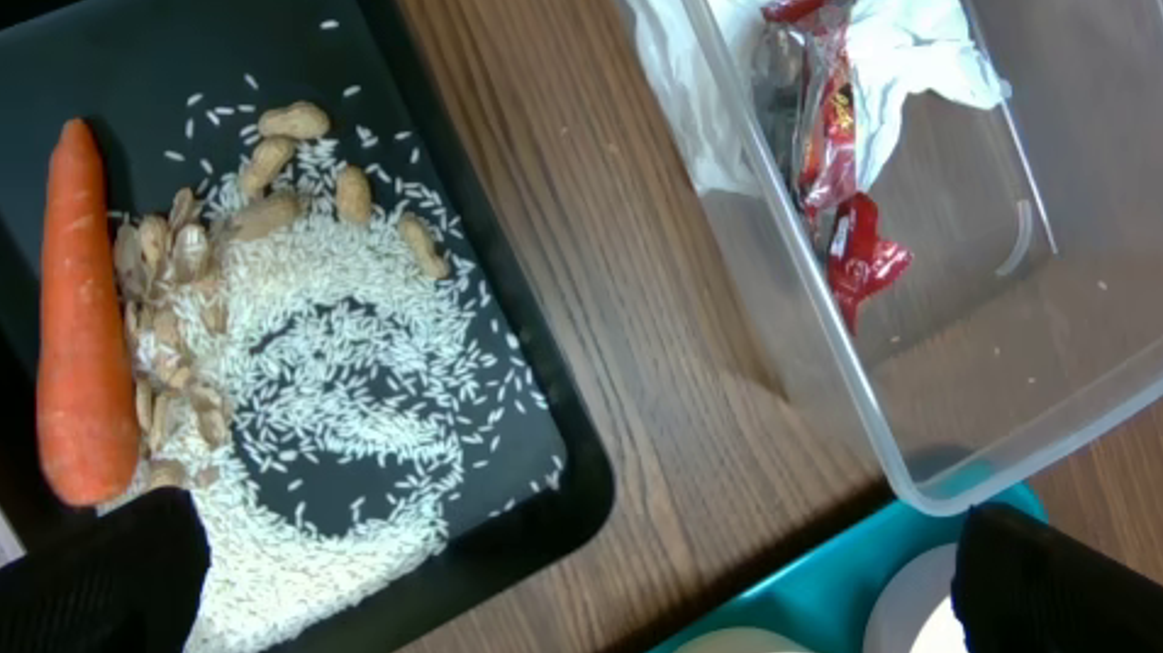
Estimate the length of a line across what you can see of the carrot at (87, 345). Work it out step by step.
Real span ≈ 13.1 cm
Opposite edges: (87, 132), (87, 505)
Span in pixels = 505 - 132 = 373 px
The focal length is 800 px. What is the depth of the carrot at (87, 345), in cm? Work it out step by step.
Depth = focal length * real span / span in pixels = 800 * 13.1 / 373 = 28.1 cm
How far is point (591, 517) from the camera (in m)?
0.320
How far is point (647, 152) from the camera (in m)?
0.342
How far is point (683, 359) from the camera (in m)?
0.351
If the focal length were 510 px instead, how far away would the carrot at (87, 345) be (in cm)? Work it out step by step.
Depth = focal length * real span / span in pixels = 510 * 13.1 / 373 = 17.9 cm
